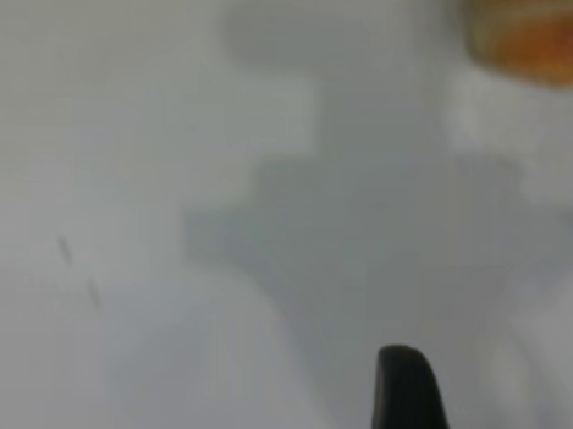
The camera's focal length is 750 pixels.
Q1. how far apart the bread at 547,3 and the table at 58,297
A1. 8.8 in.

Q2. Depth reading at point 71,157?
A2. 12.1 in.

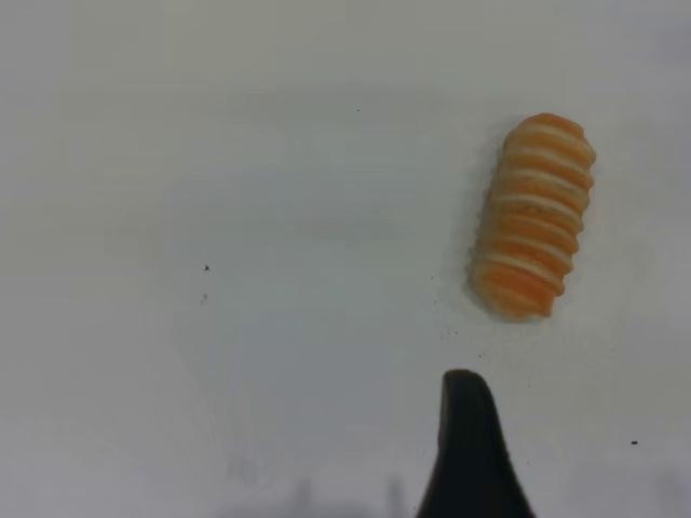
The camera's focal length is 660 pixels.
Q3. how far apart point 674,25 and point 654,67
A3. 1.8 in.

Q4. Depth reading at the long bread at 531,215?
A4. 16.6 in.

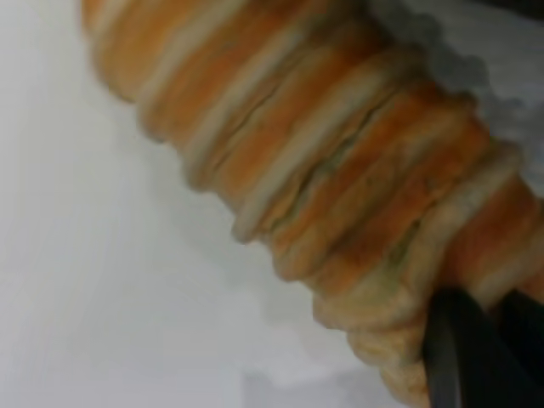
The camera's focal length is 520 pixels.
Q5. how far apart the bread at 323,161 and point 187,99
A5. 1.3 in.

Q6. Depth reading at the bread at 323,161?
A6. 4.3 in.

